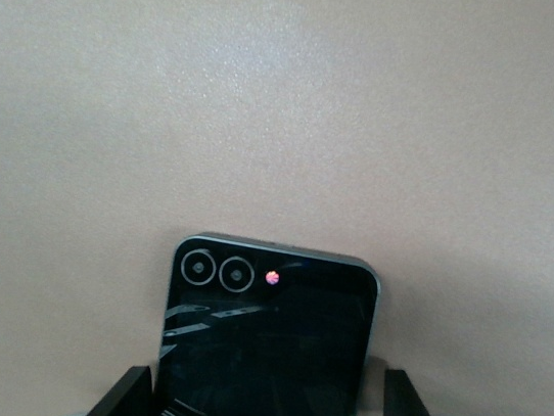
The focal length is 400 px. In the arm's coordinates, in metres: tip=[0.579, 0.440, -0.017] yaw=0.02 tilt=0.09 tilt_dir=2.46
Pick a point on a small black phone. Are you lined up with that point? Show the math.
Small black phone: at (265, 357)
Where the gripper would land: (271, 378)
Error right in the picture ≈ 0.001 m
Error up in the picture ≈ 0.018 m
Picture right, in the arm's axes = (cos(yaw), sin(yaw)) = (cos(0.02), sin(0.02)) = (1.000, 0.020)
Picture up, in the arm's axes = (-sin(yaw), cos(yaw)) = (-0.020, 1.000)
Move = error right * picture right + error up * picture up = 0.001 * (1.000, 0.020) + 0.018 * (-0.020, 1.000) = (0.001, 0.018) m
Target = tip + move = (0.579, 0.440) + (0.001, 0.018) = (0.580, 0.458) m
Distance to move = sqrt(0.001^2 + 0.018^2) = 0.018 m
Lined up (within 0.02 m)? 0.018 < 0.02, so yes
